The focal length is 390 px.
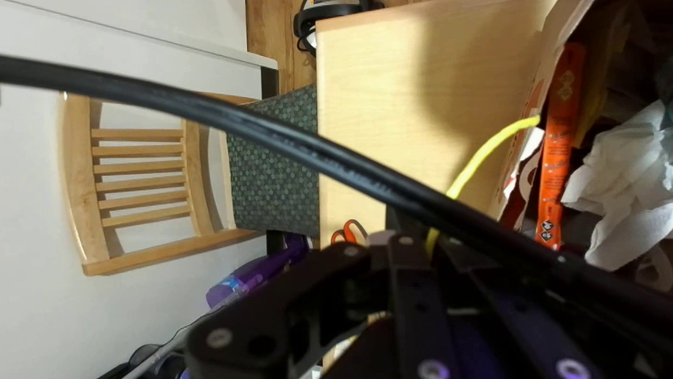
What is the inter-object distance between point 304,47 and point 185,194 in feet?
2.05

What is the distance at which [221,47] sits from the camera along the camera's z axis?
1.37m

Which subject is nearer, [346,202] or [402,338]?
[402,338]

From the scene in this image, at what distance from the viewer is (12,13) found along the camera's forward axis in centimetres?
85.5

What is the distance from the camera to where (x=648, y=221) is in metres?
0.34

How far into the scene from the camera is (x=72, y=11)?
96.4 centimetres

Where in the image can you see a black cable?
(341,165)

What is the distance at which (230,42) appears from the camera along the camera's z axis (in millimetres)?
1565

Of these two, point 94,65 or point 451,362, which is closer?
point 451,362

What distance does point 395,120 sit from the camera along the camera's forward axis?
65.2cm

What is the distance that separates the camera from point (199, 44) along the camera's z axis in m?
1.28

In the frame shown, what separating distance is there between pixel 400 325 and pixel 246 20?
5.937 ft

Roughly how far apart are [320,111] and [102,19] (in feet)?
2.39

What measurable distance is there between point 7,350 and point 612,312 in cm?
114.2

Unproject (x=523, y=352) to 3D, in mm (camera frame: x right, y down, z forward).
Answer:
(37, 32, 77)

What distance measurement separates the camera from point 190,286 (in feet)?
4.23

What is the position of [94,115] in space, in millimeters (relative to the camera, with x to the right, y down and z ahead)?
(-612, -186, 999)

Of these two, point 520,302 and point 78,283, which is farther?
point 78,283

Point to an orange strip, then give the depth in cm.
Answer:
[556,155], 38.3 cm

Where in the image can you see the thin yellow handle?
[482, 152]
